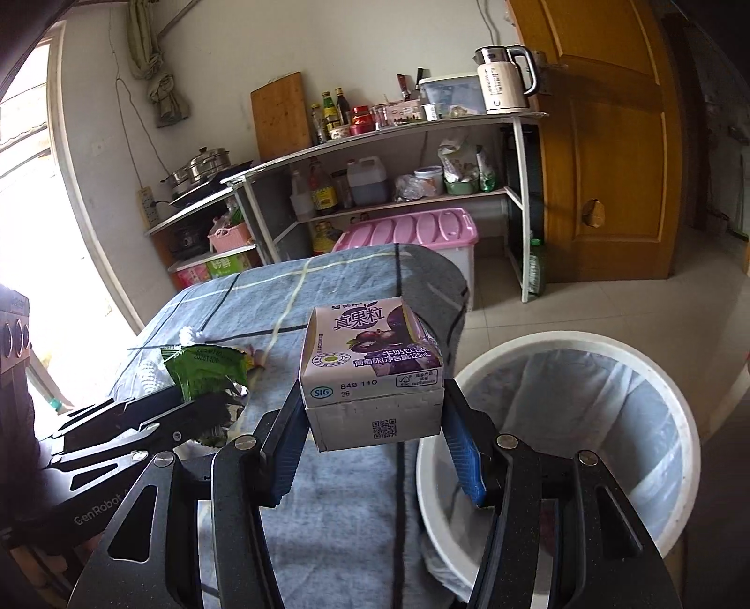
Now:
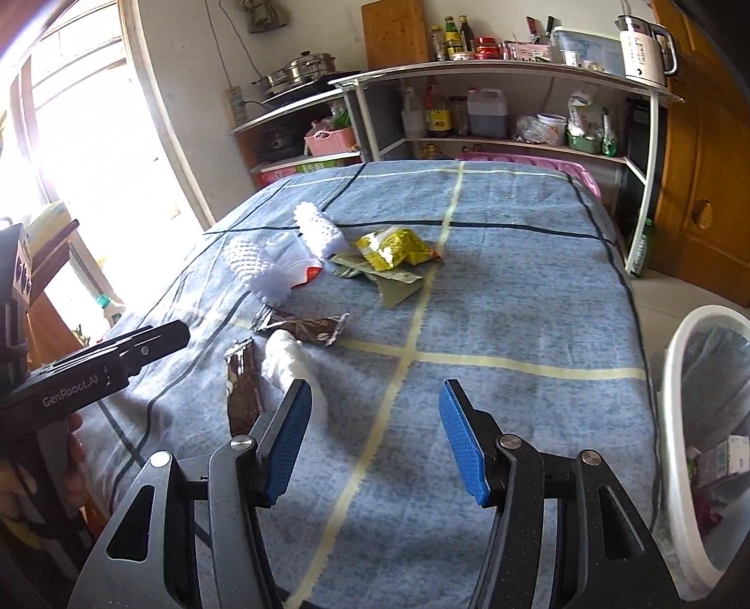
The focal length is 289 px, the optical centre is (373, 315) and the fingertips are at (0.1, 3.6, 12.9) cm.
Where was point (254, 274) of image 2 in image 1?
[152, 392]
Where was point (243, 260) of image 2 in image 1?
[147, 380]
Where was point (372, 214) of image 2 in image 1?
[233, 328]
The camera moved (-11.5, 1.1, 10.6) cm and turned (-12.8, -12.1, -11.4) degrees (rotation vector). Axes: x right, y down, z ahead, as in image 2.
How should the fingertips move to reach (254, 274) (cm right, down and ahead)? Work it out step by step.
Match in image 1: (152, 392)
Lens distortion: too large to triangulate
Depth by eye ≈ 21.4 cm
Right of the camera ≈ -9.4 cm
Down from the camera ≈ -3.2 cm
Offset = (right, down, depth) - fingertips = (-9.4, -3.2, 21.4) - (0.1, 3.6, 12.9) = (-9.5, -6.8, 8.5) cm
Would the fingertips close on that exact spot? no
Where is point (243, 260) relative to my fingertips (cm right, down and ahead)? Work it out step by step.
Match in image 1: (147, 380)
Lens distortion: too large to triangulate
Depth by eye ≈ 24.2 cm
Right of the camera ≈ -11.8 cm
Down from the camera ≈ -5.0 cm
Offset = (right, down, depth) - fingertips = (-11.8, -5.0, 24.2) - (0.1, 3.6, 12.9) = (-11.9, -8.6, 11.3) cm
Would the fingertips close on that exact spot? no
